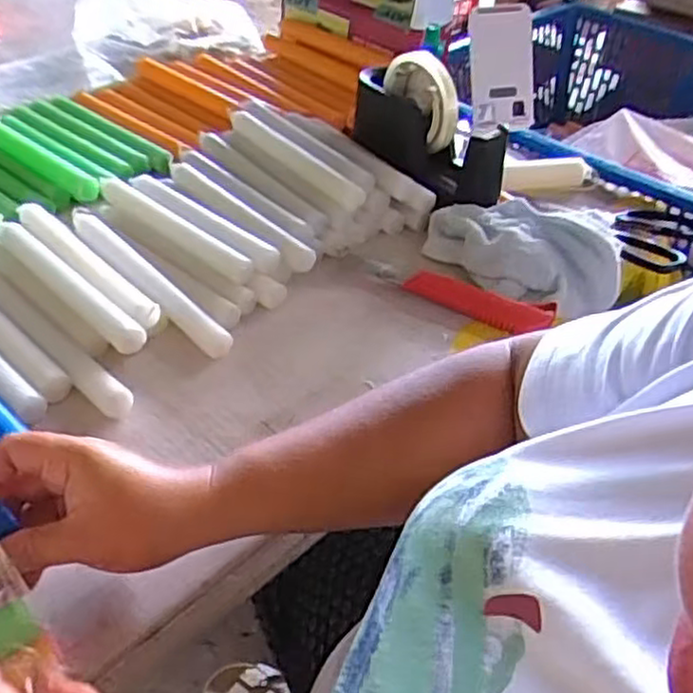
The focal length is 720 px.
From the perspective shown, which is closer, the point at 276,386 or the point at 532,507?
the point at 532,507

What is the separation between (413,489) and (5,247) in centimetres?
41.2

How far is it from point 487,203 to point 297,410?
0.948 feet

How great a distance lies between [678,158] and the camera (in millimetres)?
853

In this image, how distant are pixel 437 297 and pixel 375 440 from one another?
0.782ft

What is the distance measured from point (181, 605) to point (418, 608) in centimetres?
18.0

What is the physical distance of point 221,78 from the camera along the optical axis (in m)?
0.861

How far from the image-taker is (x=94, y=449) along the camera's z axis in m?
0.372

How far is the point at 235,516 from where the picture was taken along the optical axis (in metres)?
0.381

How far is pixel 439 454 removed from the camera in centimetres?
39.5

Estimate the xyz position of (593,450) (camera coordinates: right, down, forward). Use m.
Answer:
(0.095, 0.040, 0.278)

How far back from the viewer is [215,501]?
375 millimetres

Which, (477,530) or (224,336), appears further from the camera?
(224,336)

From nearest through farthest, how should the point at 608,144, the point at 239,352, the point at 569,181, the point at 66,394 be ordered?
the point at 66,394 < the point at 239,352 < the point at 569,181 < the point at 608,144

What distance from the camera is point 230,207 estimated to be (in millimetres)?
640

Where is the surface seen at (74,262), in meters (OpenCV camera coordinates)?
(-0.218, -0.067, 0.581)

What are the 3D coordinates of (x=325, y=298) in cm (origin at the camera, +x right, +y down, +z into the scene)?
(-1.8, -4.0, 60.3)

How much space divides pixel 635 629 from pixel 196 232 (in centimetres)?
49.3

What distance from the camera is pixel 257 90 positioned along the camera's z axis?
32.49 inches

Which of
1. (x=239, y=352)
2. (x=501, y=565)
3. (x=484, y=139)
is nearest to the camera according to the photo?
(x=501, y=565)

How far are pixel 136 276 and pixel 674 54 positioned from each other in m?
1.097

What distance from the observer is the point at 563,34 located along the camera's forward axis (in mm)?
1124

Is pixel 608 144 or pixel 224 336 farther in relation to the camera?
pixel 608 144
